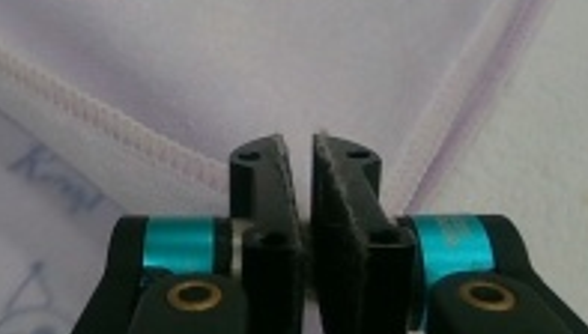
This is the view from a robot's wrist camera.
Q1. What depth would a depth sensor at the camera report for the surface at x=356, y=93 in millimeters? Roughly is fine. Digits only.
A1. 173

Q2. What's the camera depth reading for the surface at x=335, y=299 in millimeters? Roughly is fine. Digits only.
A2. 90

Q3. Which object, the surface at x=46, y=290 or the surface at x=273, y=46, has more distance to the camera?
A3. surface at x=273, y=46

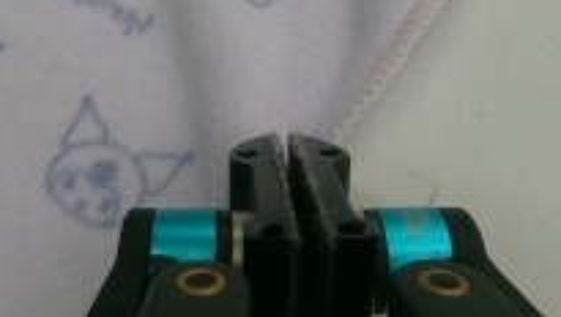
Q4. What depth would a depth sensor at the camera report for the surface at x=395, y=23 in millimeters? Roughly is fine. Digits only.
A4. 137

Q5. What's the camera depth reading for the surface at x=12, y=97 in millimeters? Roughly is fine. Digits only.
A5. 119

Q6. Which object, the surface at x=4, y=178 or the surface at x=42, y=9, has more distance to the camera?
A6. surface at x=42, y=9

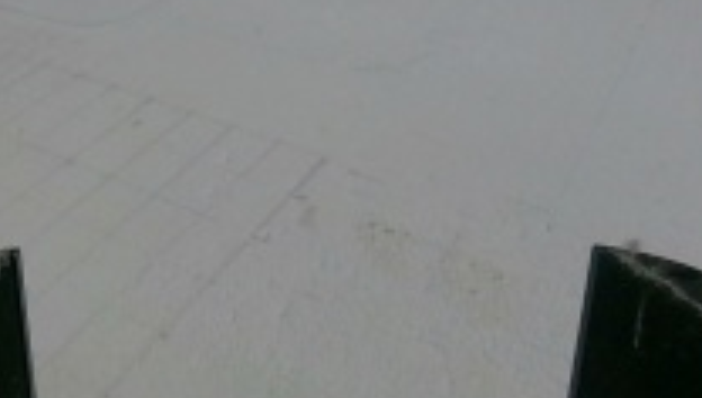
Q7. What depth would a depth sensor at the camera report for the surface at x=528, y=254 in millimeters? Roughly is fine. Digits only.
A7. 228

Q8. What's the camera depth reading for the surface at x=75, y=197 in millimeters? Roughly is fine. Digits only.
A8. 235

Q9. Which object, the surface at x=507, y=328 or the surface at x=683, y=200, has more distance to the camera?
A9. surface at x=683, y=200

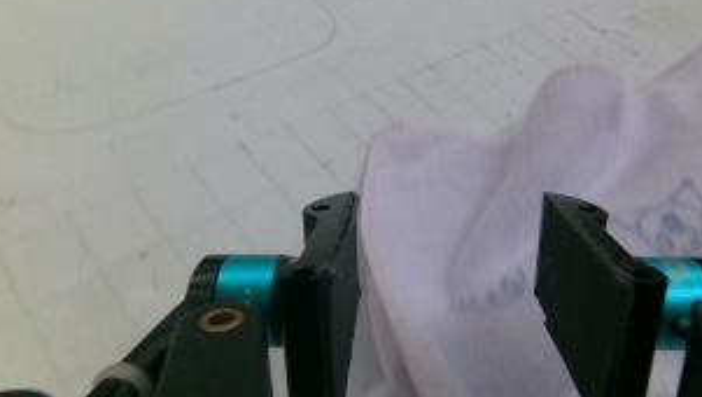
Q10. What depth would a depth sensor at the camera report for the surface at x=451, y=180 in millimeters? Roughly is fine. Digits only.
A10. 181

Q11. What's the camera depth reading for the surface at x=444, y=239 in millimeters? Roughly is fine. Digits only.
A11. 167

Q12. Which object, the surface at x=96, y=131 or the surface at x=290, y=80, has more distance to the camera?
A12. surface at x=290, y=80

